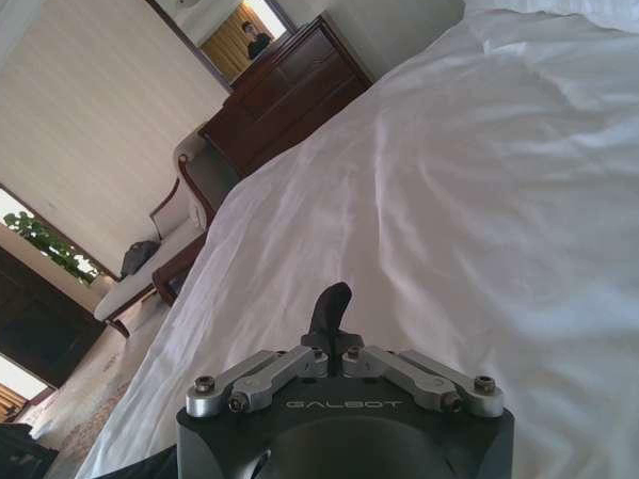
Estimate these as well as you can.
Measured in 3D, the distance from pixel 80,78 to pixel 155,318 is 2.06 m.
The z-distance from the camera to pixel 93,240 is 4.11 m.
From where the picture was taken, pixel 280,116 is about 2.88 m away.
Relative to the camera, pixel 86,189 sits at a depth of 3.82 m.
